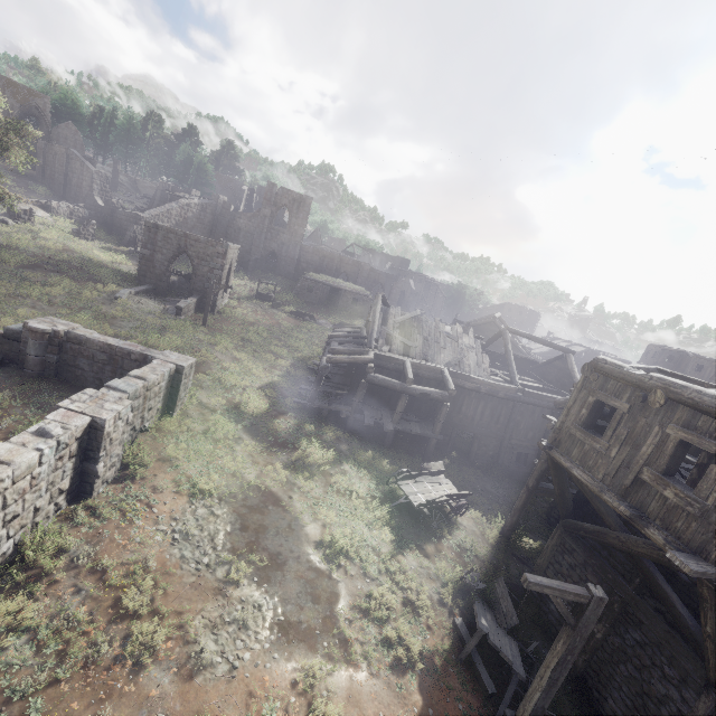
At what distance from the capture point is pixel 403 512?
14367mm

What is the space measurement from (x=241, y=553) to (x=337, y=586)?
2.94 meters

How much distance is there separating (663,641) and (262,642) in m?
9.69

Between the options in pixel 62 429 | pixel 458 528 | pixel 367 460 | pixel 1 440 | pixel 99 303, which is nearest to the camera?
pixel 62 429

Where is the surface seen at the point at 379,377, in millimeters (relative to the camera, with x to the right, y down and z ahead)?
(1145, 1028, 18797)

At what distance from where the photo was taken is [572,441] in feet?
34.1

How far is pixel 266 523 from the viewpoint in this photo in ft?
37.8

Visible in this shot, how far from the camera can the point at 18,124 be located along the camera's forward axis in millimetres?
17500

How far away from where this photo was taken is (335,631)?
29.8 feet

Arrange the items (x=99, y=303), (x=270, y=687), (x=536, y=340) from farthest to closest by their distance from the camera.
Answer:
(x=536, y=340), (x=99, y=303), (x=270, y=687)

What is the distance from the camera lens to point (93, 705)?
6.29m

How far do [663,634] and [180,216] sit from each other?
48841 millimetres

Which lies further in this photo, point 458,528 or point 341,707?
point 458,528

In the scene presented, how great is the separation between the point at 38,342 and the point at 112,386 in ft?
17.6

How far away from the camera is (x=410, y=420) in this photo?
65.7ft

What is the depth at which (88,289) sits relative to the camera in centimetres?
2214

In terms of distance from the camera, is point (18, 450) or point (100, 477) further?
point (100, 477)

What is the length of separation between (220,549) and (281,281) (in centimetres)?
3926

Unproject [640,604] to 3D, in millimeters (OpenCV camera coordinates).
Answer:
(7447, 6503, 9438)

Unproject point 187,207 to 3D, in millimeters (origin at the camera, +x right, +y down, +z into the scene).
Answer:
(-19882, -17535, 41719)

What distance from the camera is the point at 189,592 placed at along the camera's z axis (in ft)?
28.3

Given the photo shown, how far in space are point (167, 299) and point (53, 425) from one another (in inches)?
854

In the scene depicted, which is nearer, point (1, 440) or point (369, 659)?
point (369, 659)
